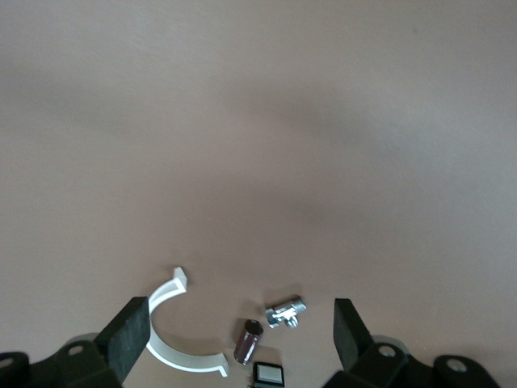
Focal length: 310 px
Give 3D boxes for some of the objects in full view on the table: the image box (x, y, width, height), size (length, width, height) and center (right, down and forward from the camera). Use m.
- silver metal fitting: [266, 296, 41, 32]; [0.058, 0.039, 0.020]; [0.043, 0.176, 0.459] m
- dark brown cylinder: [233, 320, 30, 45]; [0.062, 0.026, 0.028]; [-0.018, 0.220, 0.469] m

